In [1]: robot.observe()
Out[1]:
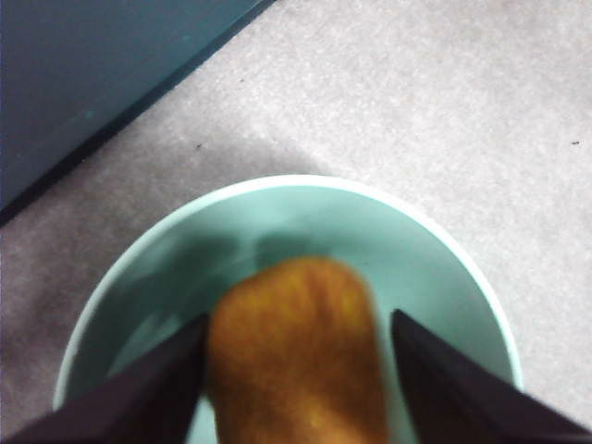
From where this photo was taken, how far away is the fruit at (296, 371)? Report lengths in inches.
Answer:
About 4 inches.
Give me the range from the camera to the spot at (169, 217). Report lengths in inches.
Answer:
About 4 inches from the camera.
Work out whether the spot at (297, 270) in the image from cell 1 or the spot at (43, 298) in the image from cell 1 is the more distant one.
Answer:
The spot at (43, 298) in the image from cell 1 is further away.
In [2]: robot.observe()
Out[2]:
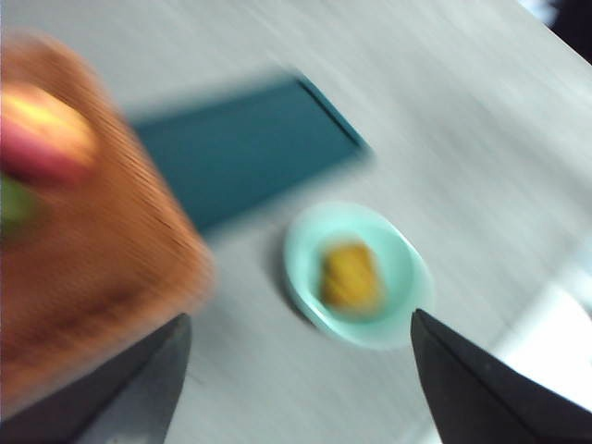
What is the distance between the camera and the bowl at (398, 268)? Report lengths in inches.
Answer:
The bowl at (398, 268) sits about 16 inches away.
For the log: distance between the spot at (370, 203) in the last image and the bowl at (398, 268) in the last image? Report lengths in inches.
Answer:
My estimate is 4 inches.
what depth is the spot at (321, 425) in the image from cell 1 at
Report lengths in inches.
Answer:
Looks like 4 inches.
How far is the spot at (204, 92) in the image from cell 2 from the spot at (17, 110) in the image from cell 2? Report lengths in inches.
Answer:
Close to 8 inches.
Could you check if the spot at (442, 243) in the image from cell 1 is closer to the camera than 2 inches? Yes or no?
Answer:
No
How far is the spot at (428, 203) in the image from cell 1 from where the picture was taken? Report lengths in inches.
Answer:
Close to 7 inches.
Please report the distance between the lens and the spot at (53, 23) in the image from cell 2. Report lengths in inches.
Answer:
Approximately 19 inches.
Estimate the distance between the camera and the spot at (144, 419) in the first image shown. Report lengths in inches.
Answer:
I'd estimate 3 inches.
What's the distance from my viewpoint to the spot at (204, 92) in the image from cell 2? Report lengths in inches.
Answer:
19 inches from the camera.
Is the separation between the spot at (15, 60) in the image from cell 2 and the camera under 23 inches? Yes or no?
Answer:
Yes
